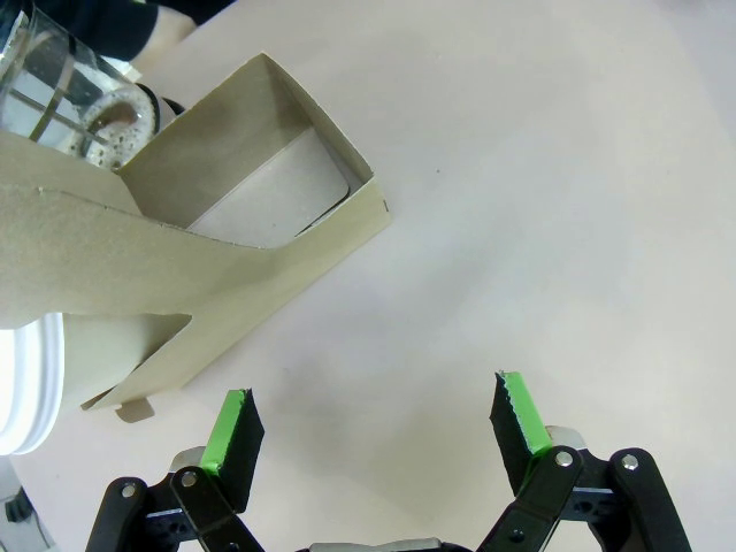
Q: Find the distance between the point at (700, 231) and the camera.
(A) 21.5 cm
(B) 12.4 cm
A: A
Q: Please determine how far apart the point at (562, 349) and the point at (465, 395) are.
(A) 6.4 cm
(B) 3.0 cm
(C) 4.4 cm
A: A
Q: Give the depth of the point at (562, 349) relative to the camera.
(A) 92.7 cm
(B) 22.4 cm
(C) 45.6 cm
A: B
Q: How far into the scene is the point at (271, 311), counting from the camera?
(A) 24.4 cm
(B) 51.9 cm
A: A
